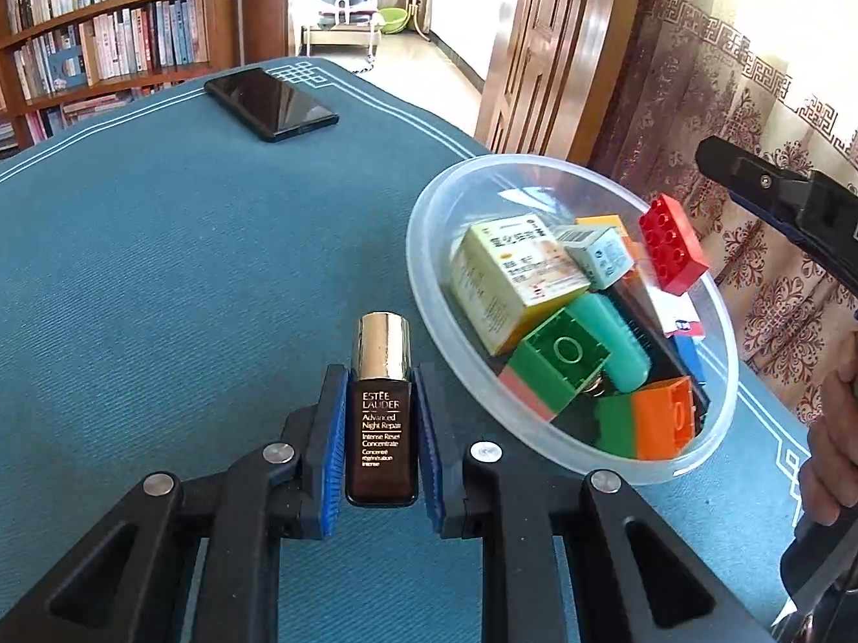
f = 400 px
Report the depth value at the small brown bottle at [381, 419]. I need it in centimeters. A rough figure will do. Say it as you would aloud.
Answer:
ten centimetres
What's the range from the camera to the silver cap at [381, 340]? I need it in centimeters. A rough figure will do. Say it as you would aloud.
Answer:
eleven centimetres
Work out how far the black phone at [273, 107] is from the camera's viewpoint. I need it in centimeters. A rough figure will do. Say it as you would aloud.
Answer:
thirty-four centimetres
